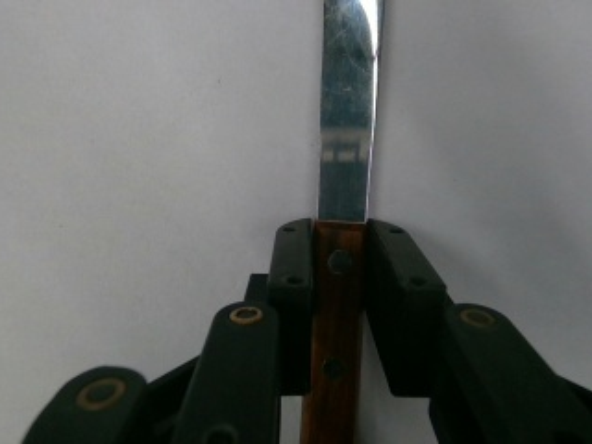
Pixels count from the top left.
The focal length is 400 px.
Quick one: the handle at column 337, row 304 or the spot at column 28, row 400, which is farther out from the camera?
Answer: the spot at column 28, row 400
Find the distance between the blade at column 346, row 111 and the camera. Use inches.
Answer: 3.8 inches
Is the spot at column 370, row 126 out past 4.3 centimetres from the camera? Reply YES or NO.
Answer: YES
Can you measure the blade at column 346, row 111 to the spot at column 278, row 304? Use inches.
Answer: 2.0 inches
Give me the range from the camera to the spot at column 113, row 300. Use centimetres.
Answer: 11.0 centimetres
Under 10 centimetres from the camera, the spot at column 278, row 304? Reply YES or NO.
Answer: YES
